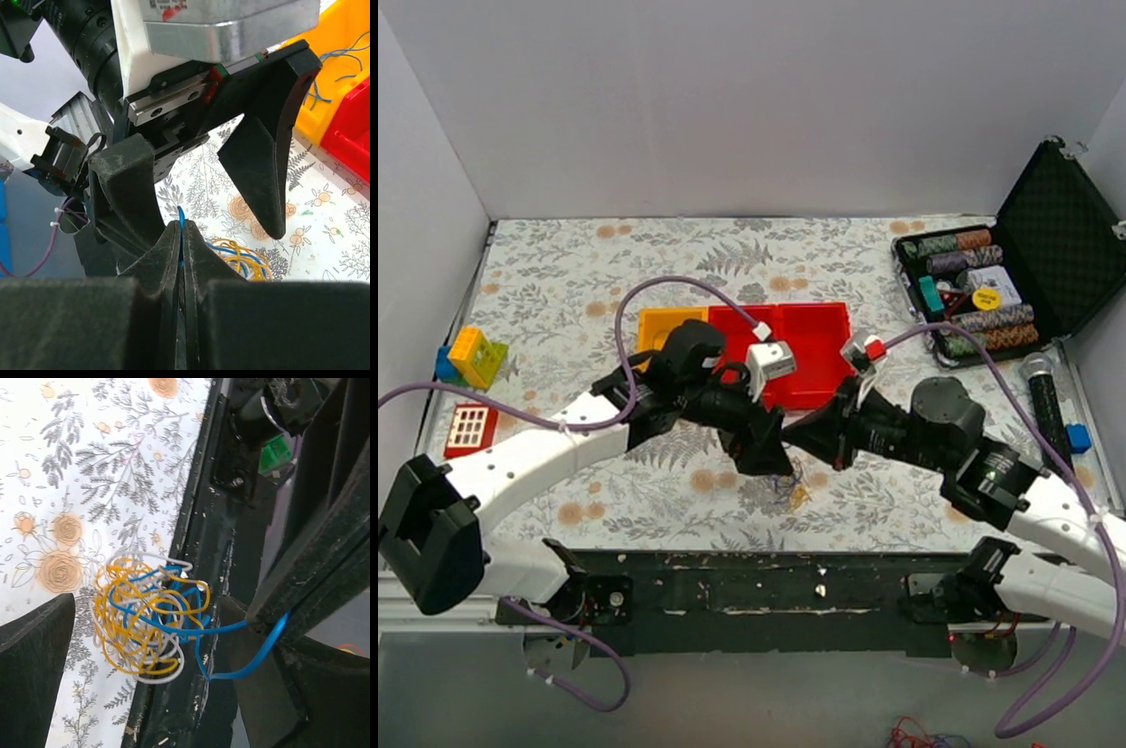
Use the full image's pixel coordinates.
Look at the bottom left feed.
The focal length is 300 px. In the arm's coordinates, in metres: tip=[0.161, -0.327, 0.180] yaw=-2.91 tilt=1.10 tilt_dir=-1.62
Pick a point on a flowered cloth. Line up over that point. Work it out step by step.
Flowered cloth: pixel (25, 494)
Going straight down, the gripper lands at: (146, 602)
Offset right in the image ≈ -0.048 m
Offset up in the image ≈ 0.103 m
Image right, in the arm's axes = (cos(yaw), sin(yaw)) = (cos(-2.91), sin(-2.91)) = (-0.973, -0.230)
Image up, in the arm's axes = (-sin(yaw), cos(yaw)) = (0.230, -0.973)
Move = offset right * image right + offset up * image up = -0.048 * (-0.973, -0.230) + 0.103 * (0.230, -0.973) = (0.070, -0.089) m
New position = tip + move = (0.161, -0.327) + (0.070, -0.089) = (0.231, -0.416) m
Distance to move = sqrt(0.070^2 + (-0.089)^2) = 0.113 m
Lined up before the move (within 0.02 m)? 0.113 >= 0.02, so no
